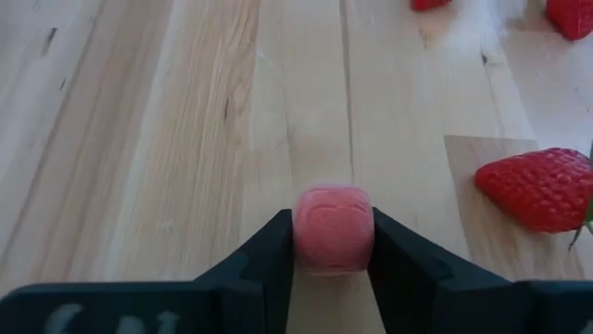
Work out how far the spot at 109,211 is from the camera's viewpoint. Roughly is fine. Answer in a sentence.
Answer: The distance between the lens and the spot at 109,211 is 109 mm.
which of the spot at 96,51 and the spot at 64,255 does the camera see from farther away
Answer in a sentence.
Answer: For the spot at 96,51 versus the spot at 64,255, the deeper object is the spot at 96,51.
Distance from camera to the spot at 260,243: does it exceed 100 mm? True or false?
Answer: false
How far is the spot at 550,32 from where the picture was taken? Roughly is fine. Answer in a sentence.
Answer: The spot at 550,32 has a depth from the camera of 172 mm.
